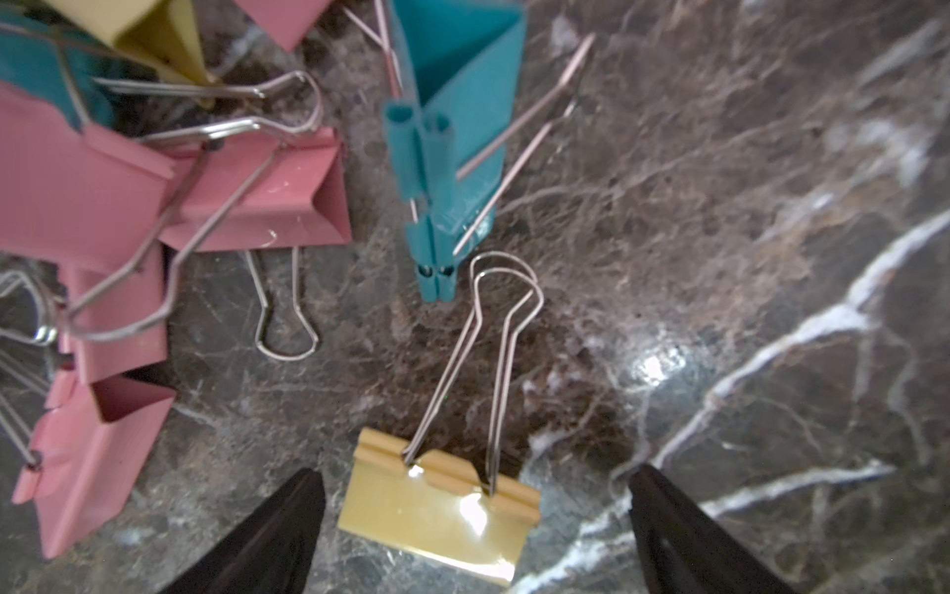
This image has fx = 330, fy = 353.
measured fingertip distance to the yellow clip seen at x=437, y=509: 0.5 inches
